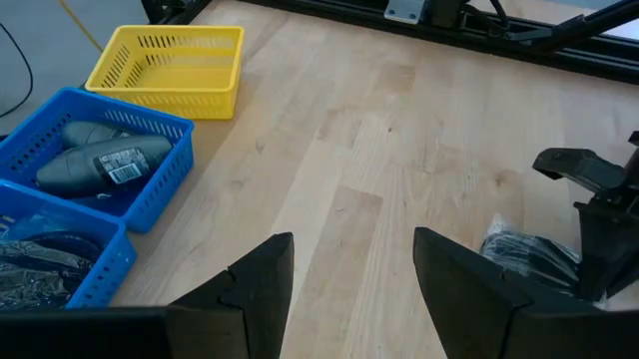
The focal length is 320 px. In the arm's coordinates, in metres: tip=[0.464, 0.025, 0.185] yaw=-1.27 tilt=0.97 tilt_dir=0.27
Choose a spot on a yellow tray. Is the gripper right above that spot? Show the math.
Yellow tray: pixel (167, 69)
Spot straight below the gripper: (324, 339)
Offset right in the image ≈ -0.207 m
Offset up in the image ≈ 0.316 m
Image right, in the arm's axes = (cos(yaw), sin(yaw)) = (cos(-1.27), sin(-1.27)) = (0.296, -0.955)
Image up, in the arm's axes = (-sin(yaw), cos(yaw)) = (0.955, 0.296)
Move = offset right × image right + offset up × image up = -0.207 × (0.296, -0.955) + 0.316 × (0.955, 0.296) = (0.241, 0.291) m
Target = tip + move = (0.464, 0.025) + (0.241, 0.291) = (0.705, 0.316) m
Length of the move = √(0.241² + 0.291²) = 0.378 m
Lined up (within 0.02 m)? 0.378 ≥ 0.02, so no
